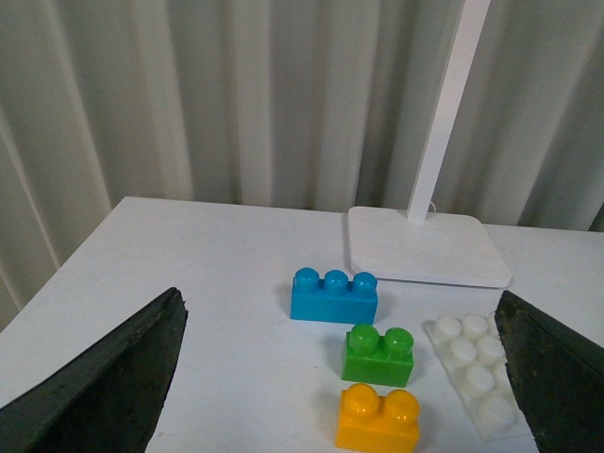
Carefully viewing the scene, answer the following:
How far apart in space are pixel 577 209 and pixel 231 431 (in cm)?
69.4

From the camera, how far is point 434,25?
547 millimetres

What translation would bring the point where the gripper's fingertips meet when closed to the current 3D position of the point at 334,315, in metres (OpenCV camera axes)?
(0.028, 0.077, 0.328)

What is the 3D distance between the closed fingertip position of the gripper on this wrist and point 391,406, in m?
0.232

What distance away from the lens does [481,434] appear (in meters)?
0.335

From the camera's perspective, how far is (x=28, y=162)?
721 millimetres

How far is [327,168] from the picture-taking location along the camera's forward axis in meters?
0.676

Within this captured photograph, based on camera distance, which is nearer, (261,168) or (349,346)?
(349,346)

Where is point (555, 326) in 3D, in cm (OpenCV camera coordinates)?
(5.6, 2.1, 8.2)

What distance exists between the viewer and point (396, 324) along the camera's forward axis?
1.451 ft

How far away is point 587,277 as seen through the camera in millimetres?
549

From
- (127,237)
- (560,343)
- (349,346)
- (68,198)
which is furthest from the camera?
(68,198)

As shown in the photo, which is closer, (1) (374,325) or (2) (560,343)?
(2) (560,343)

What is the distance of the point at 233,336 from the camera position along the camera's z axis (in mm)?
415

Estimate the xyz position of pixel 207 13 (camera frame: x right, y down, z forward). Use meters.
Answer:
(-0.140, -0.326, 0.557)

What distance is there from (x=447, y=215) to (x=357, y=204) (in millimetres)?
169

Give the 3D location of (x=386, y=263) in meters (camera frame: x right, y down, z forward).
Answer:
(0.116, 0.043, 0.512)

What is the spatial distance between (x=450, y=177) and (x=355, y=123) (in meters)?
0.211

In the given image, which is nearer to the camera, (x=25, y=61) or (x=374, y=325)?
(x=374, y=325)

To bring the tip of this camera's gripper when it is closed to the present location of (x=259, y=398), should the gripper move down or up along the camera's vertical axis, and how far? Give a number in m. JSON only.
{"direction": "down", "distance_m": 0.139}

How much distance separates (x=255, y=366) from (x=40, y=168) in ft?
2.063

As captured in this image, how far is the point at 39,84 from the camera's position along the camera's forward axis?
0.628 metres

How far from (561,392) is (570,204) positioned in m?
0.756

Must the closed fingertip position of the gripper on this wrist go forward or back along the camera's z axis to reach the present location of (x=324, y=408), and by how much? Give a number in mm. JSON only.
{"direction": "forward", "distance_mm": 246}

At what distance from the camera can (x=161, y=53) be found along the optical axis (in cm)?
57.0

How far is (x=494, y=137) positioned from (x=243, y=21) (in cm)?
45.4

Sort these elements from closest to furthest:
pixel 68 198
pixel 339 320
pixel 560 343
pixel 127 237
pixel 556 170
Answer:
pixel 560 343 → pixel 339 320 → pixel 127 237 → pixel 556 170 → pixel 68 198
